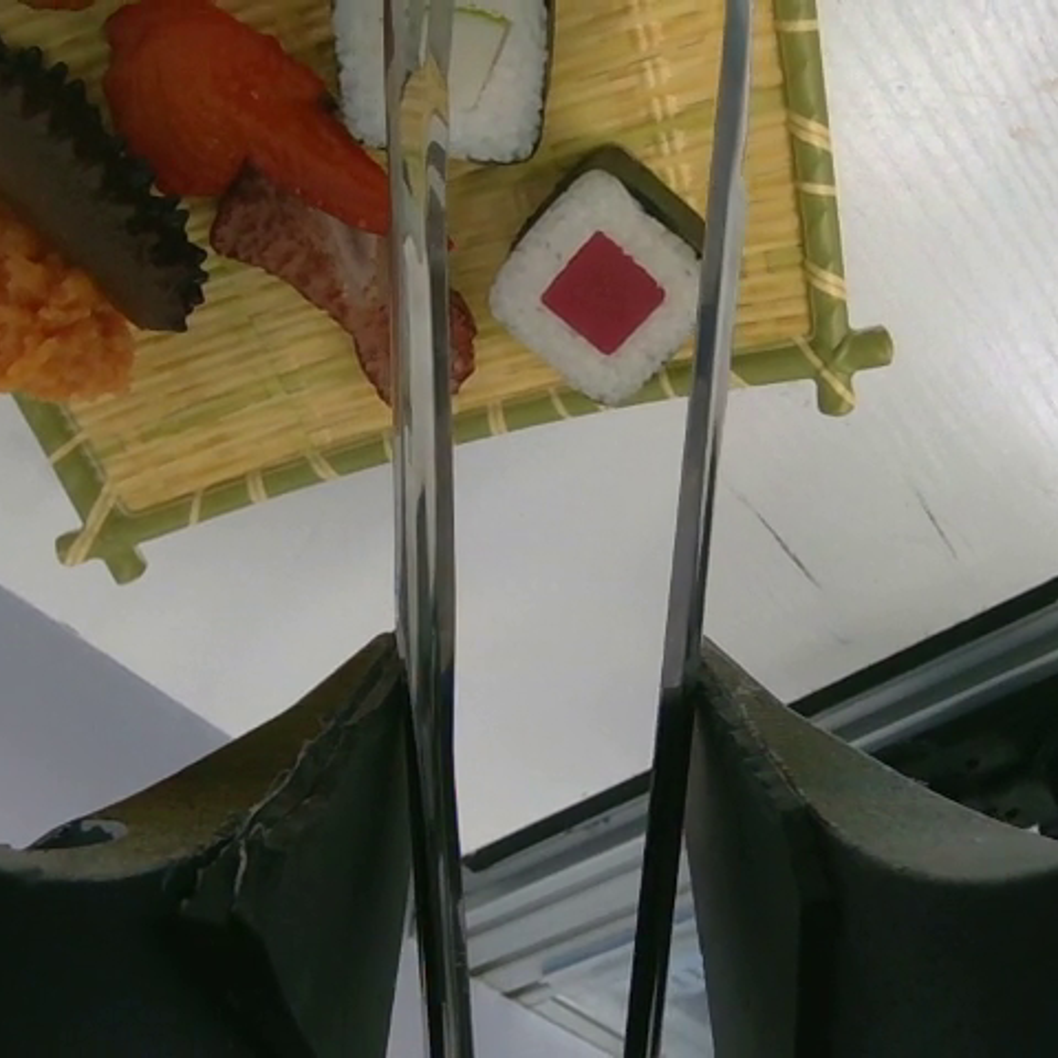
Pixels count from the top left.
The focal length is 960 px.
For someone standing behind the camera and facing the same way, is the brown strip to their right or left of the red-centred sushi block near [602, 287]?
Answer:
left
If the camera rolled a half turn around its lens axis, which side of the image would the brown strip be on, right or left?
Answer:
right
